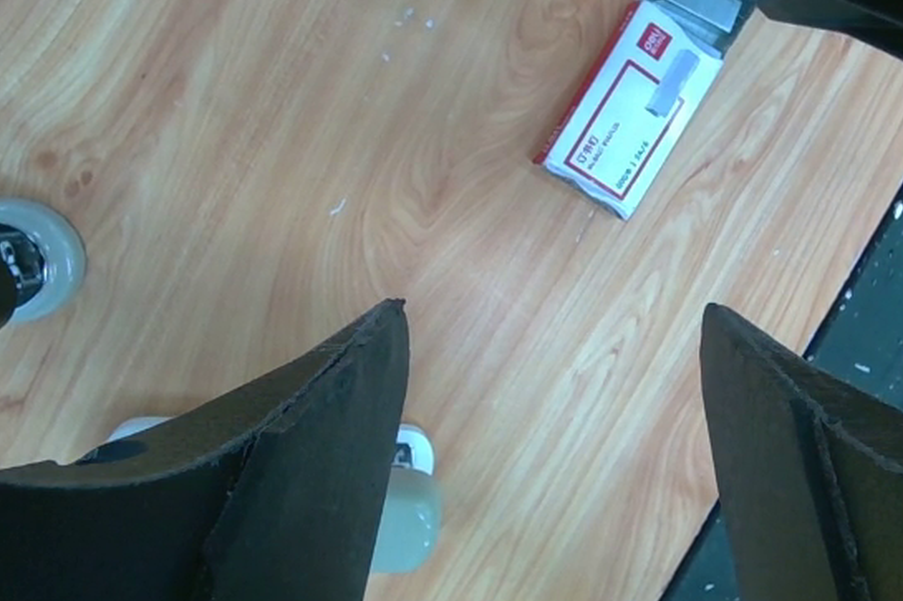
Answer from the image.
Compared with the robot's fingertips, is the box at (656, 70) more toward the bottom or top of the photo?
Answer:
top
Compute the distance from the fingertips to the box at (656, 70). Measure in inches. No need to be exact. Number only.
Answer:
5
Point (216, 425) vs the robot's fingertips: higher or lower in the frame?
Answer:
lower
